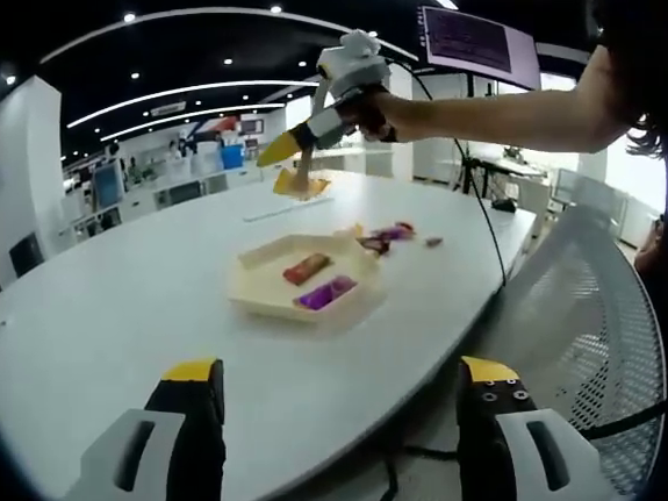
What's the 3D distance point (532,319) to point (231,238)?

58.3 centimeters

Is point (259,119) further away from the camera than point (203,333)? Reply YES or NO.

YES

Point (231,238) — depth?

52.6 centimeters

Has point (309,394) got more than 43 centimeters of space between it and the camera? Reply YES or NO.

NO

